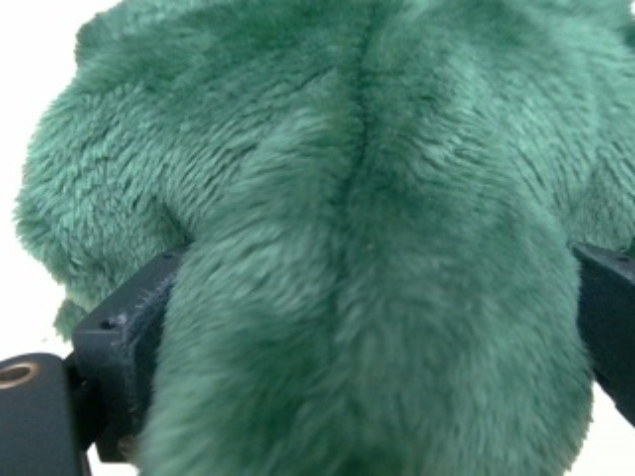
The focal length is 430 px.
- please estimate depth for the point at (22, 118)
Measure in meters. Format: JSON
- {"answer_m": 0.155}
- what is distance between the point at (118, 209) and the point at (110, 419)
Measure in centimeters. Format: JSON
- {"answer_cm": 4.6}
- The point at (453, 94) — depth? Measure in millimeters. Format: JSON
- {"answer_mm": 86}
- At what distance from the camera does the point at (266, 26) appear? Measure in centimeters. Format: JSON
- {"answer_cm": 9.7}
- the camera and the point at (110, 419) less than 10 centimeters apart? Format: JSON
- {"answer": true}
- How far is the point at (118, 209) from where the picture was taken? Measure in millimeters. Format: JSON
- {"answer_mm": 98}
